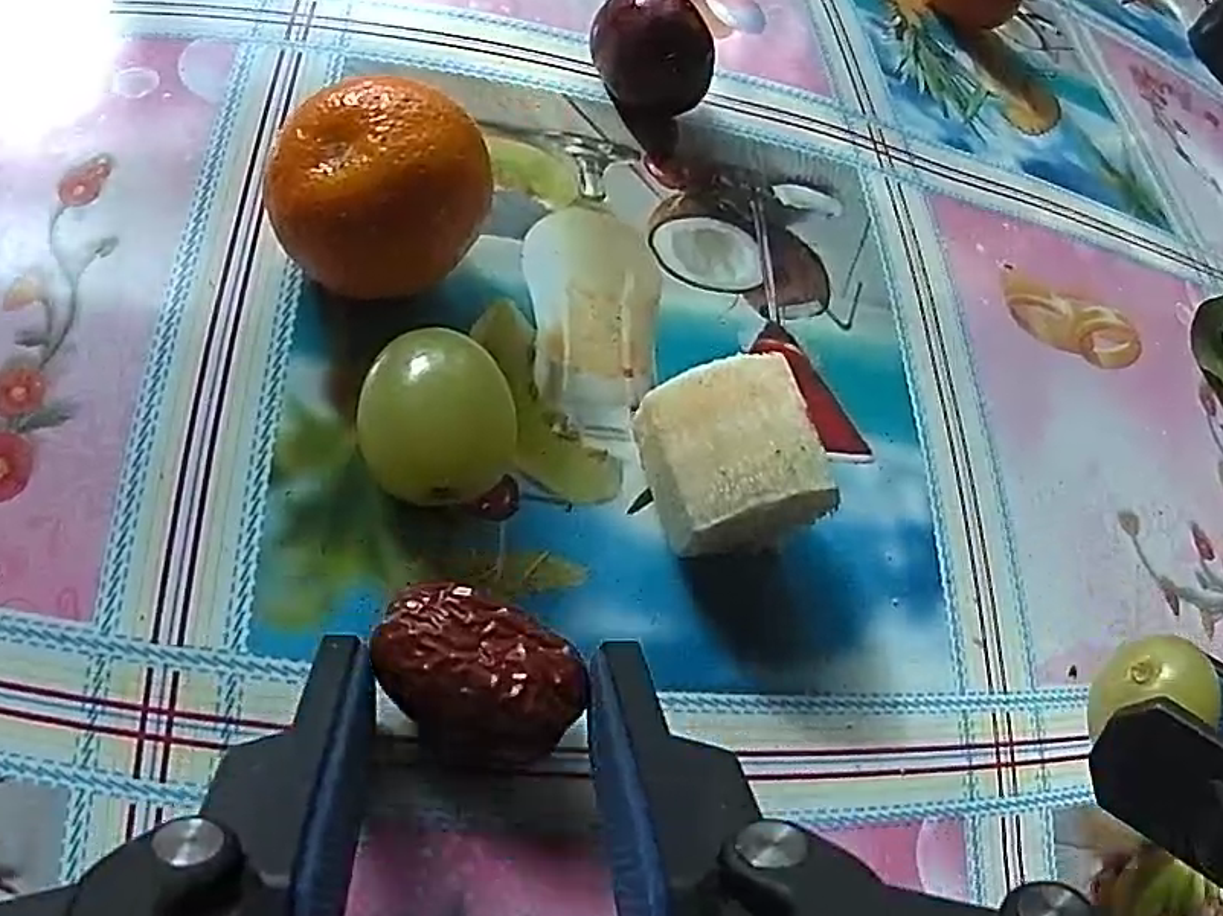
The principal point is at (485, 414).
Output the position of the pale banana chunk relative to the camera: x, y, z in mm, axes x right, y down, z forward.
(37, 5, 135)

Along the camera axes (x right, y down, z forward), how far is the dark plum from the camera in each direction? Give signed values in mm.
(36, -79, 184)

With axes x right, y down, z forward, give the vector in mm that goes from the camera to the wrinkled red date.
(0, 31, 114)

